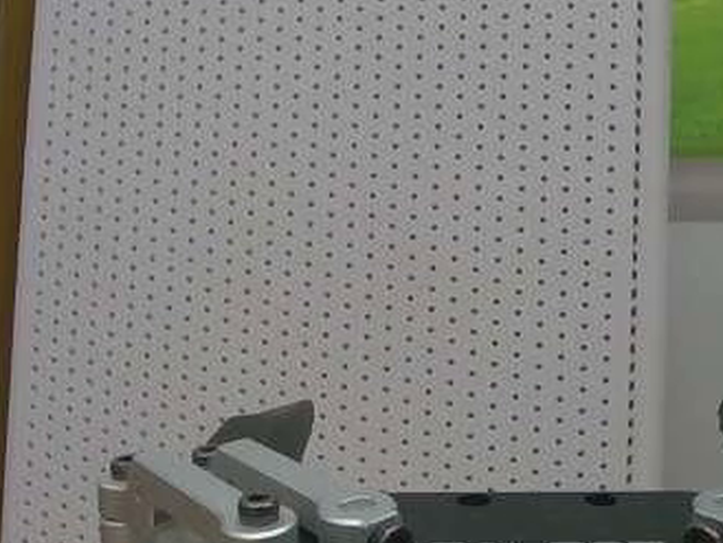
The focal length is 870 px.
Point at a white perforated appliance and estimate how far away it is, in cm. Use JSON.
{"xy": [350, 86], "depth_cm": 69.6}
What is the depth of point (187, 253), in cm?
71.0
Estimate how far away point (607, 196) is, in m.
0.658
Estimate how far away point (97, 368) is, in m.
0.717
